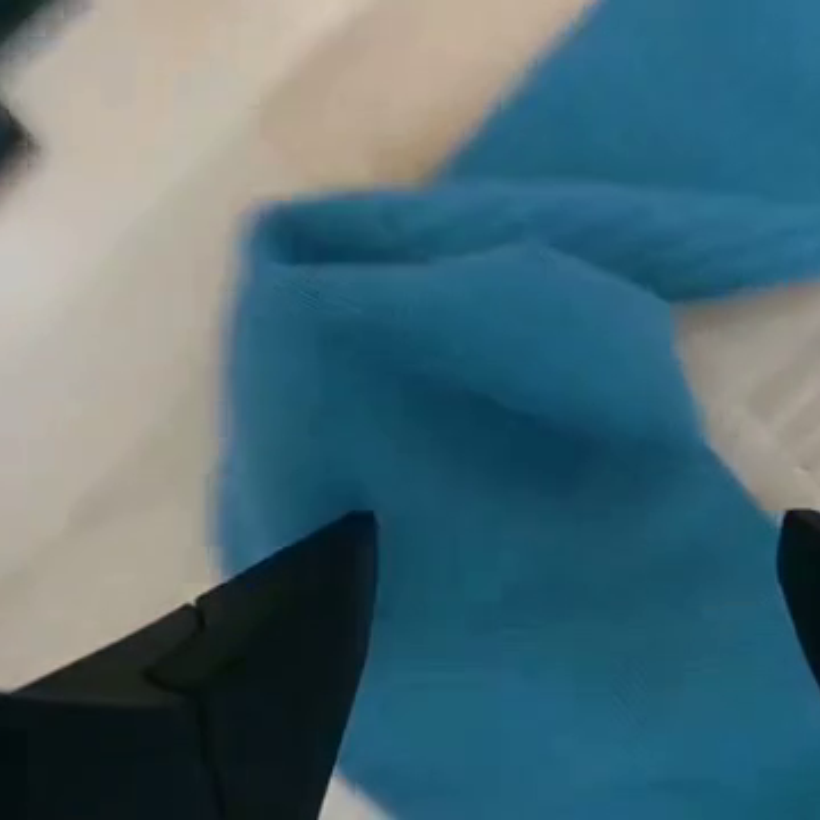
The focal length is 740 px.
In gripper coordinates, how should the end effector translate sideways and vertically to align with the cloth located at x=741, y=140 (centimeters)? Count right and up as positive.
3.8, 5.6
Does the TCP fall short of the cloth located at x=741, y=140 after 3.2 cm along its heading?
Yep.
